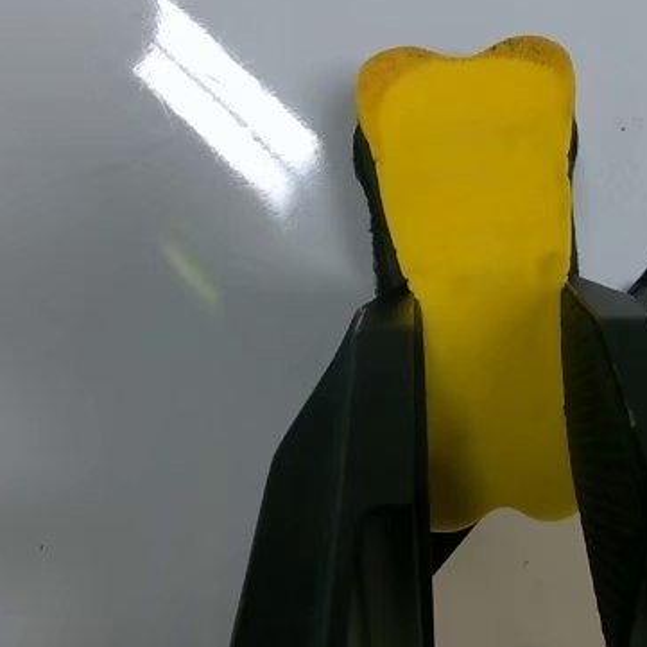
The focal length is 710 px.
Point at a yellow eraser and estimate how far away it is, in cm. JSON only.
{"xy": [479, 280], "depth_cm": 9.8}
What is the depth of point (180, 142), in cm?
12.0
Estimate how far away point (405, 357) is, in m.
0.080
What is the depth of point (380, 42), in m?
0.125
